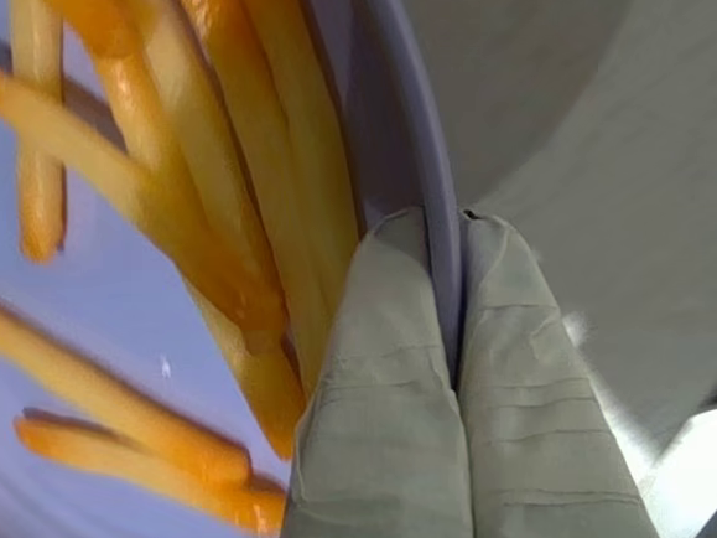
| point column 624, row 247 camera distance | 21.3 centimeters |
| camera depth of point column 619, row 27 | 20.0 centimeters |
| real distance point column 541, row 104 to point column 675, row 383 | 8.4 centimeters |
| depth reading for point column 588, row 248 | 21.7 centimeters |
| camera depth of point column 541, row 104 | 21.4 centimeters |
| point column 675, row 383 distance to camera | 21.5 centimeters |
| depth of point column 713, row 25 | 19.0 centimeters |
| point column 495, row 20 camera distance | 21.4 centimeters |
